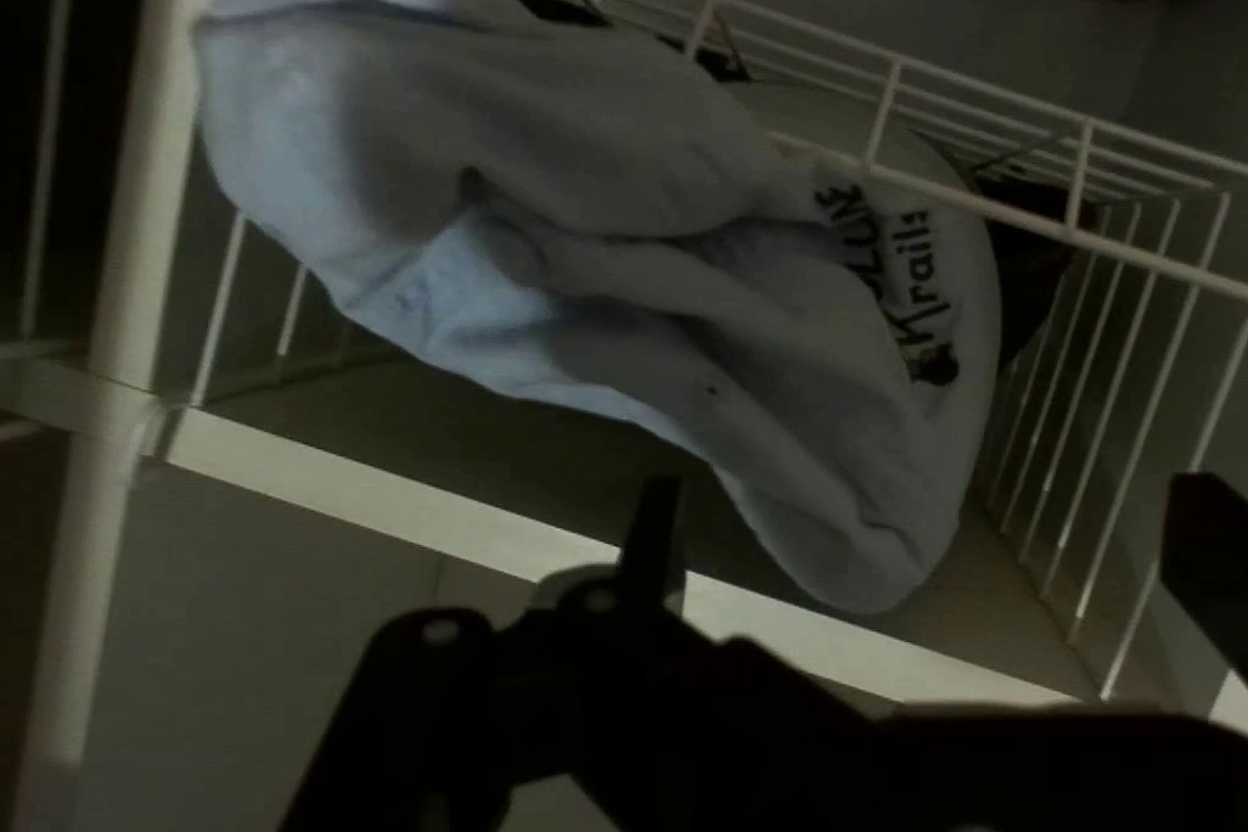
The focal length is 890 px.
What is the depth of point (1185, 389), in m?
0.278
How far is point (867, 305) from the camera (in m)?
0.221
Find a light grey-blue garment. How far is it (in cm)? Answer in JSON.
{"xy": [541, 209], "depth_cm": 18.8}
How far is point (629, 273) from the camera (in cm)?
19.4
